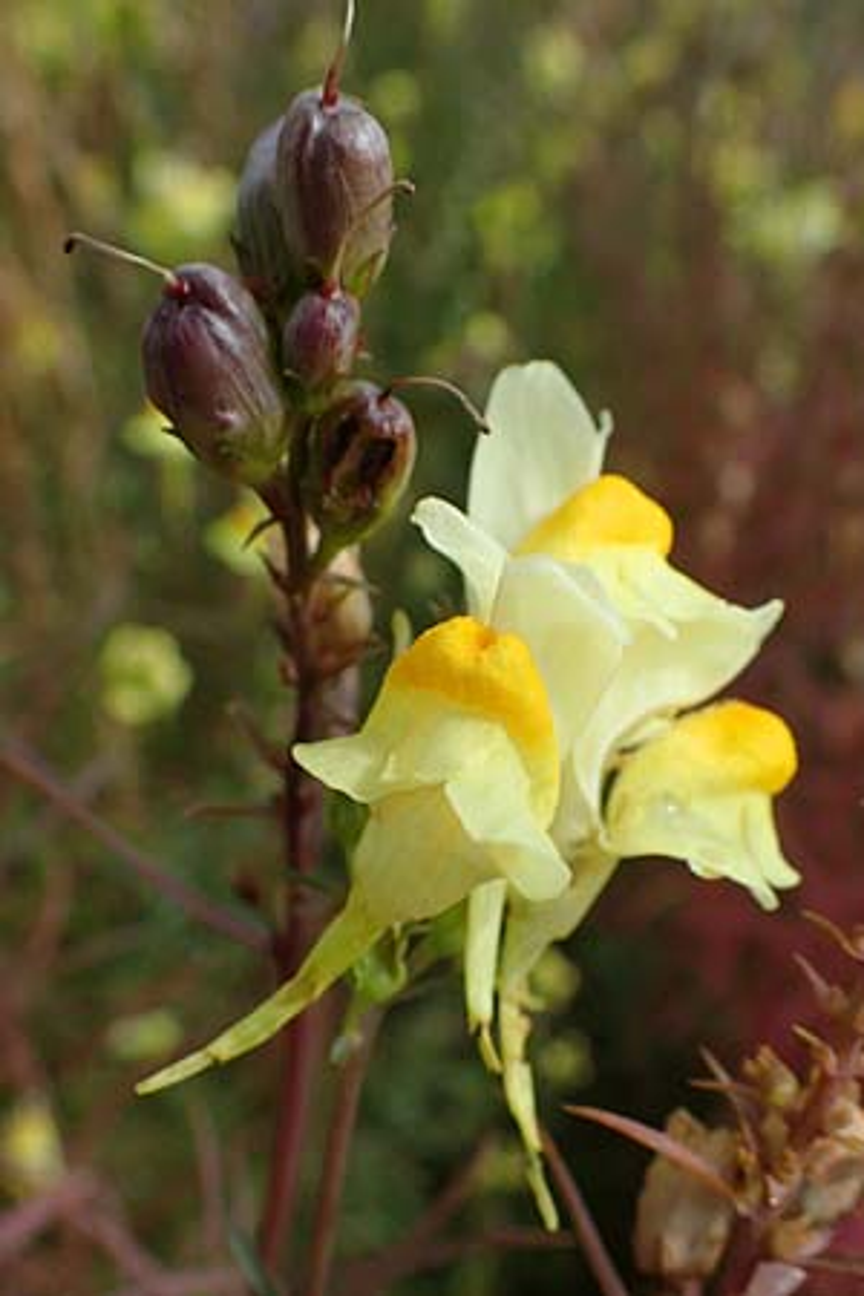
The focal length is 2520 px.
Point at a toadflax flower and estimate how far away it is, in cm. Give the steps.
Pixel: (606, 692)
Edge pixels: (537, 1147), (548, 364)
Apparent size = √((548 - 537)² + (1147 - 364)²) = 783 px
True size ≈ 3.0 cm
Distance = focal length · true size / apparent size = 2520 · 3.0 / 783 = 9.7 cm
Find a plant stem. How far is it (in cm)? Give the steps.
Pixel: (295, 862)
Edge pixels: (277, 1265), (295, 459)
Apparent size = √((295 - 277)² + (1265 - 459)²) = 806 px
True size ≈ 3.2 cm
Distance = focal length · true size / apparent size = 2520 · 3.2 / 806 = 10.0 cm
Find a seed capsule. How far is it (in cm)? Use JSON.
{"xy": [217, 372], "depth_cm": 8.9}
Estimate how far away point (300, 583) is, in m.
0.09
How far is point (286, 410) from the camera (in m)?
0.09
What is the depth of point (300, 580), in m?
0.09
